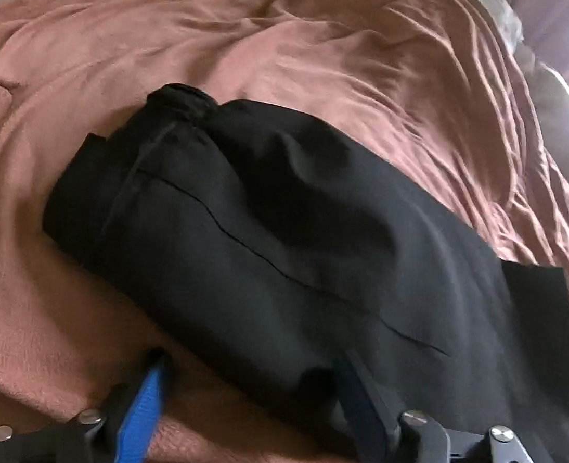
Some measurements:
The distance between the lens and pixel 272,286 is 12 cm.
The depth at pixel 293,129 is 16 cm.
Seen from the camera, of pixel 169,319 and pixel 431,29 the further one is pixel 431,29.
The camera sees pixel 253,316 at a depth of 10 cm.
